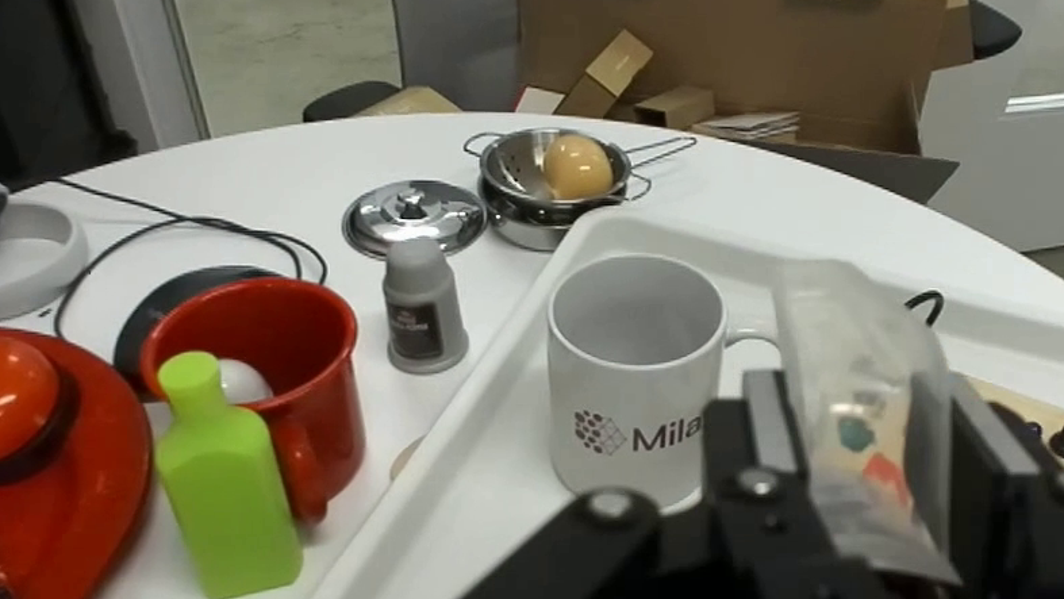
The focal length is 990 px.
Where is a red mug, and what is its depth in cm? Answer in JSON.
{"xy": [273, 323], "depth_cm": 48.4}
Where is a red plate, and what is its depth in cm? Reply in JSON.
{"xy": [57, 519], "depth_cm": 46.9}
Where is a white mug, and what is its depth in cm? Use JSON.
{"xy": [641, 333], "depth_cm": 50.2}
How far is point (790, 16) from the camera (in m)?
1.03
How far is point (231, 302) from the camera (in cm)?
47.6
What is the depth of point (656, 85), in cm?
110.4
